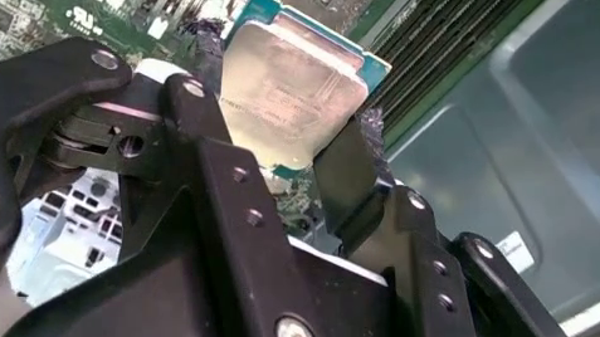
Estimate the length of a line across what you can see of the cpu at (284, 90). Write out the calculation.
True size ≈ 4.2 cm
Edge pixels: (222, 53), (342, 125)
Size in the image = sqrt((342 - 222)^2 + (125 - 53)^2) = 140 px
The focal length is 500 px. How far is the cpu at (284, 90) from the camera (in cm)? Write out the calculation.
Distance = focal length * true size / size in the image = 500 * 4.2 / 140 = 15.0 cm
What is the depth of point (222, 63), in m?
0.134
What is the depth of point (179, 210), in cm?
8.7
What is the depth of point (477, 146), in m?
0.231
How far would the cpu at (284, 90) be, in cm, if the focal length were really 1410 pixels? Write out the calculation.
Distance = focal length * true size / size in the image = 1410 * 4.2 / 140 = 42.3 cm
